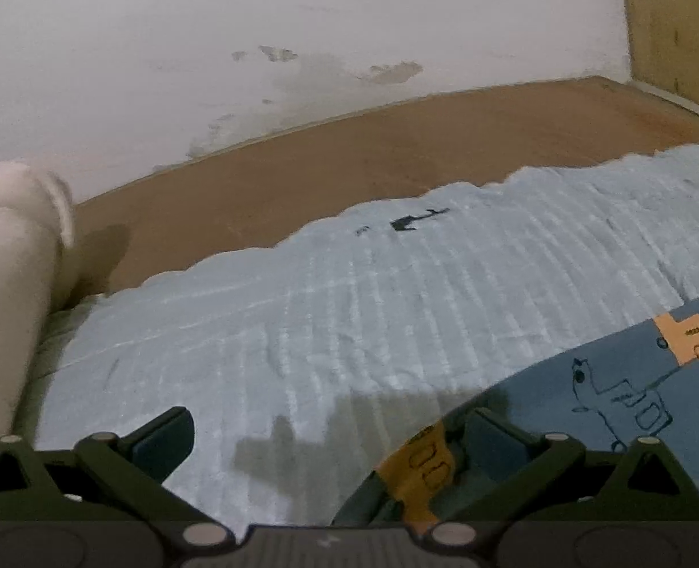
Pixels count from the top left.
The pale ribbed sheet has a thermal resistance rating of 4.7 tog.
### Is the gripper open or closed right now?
It's open.

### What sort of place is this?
It looks like a bed or similar platform with a pale ribbed sheet, set beside a white wall with peeling paint.

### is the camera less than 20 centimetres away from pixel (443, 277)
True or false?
false

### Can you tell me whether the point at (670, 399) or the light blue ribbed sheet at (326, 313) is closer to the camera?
the point at (670, 399)

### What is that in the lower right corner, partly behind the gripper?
It looks like a piece of blue fabric with orange patches and dark line drawings on it.

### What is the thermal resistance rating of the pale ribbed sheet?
The pale ribbed sheet is rated at 4.7 tog.

